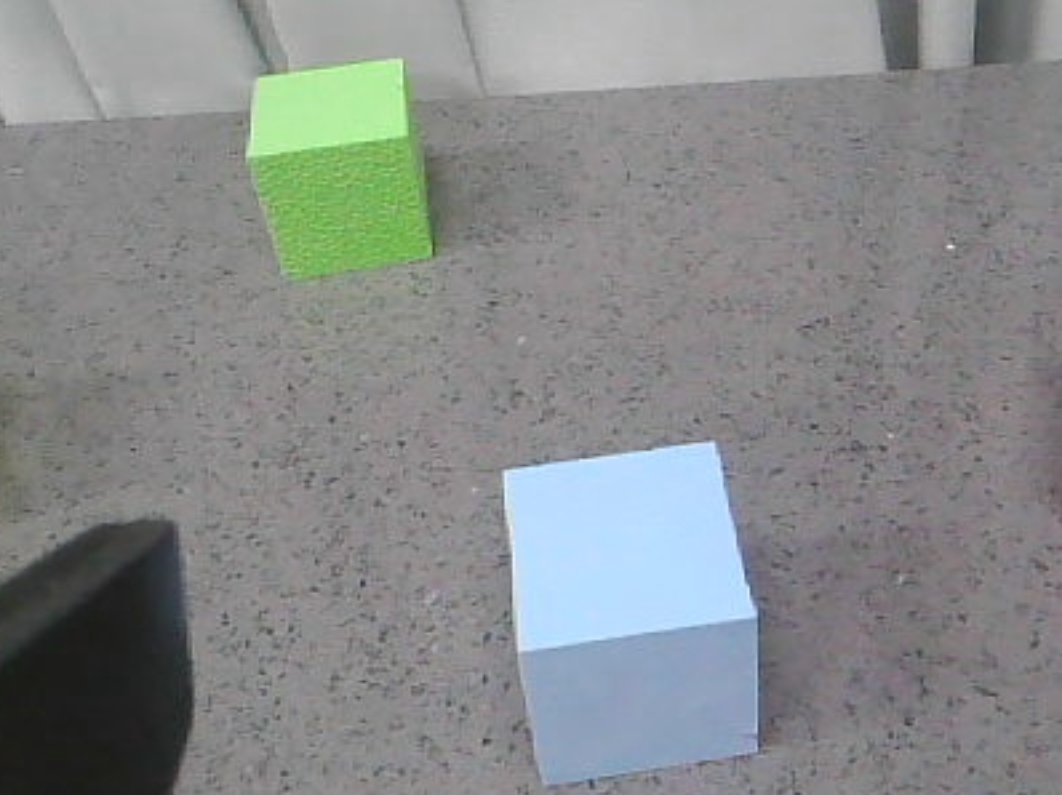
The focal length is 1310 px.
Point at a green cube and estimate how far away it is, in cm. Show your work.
Position in the image: (332, 153)
Endpoints: (320, 69), (352, 267)
Size in pixels = sqrt((352 - 320)**2 + (267 - 69)**2) = 201 px
Physical size ~ 8.1 cm
Distance from the camera = focal length * physical size / size in pixels = 1310 * 8.1 / 201 = 52.8 cm
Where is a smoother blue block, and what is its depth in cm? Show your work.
Position in the image: (633, 609)
Endpoints: (613, 457), (655, 767)
Size in pixels = sqrt((655 - 613)**2 + (767 - 457)**2) = 313 px
Physical size ~ 8.2 cm
Distance from the camera = focal length * physical size / size in pixels = 1310 * 8.2 / 313 = 34.3 cm
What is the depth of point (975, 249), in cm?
51.8
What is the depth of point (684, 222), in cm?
54.4
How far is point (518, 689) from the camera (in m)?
0.375
